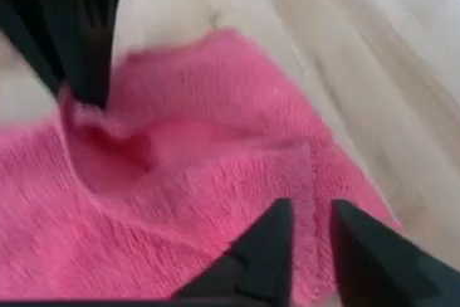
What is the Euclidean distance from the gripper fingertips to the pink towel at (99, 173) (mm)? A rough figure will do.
103 millimetres
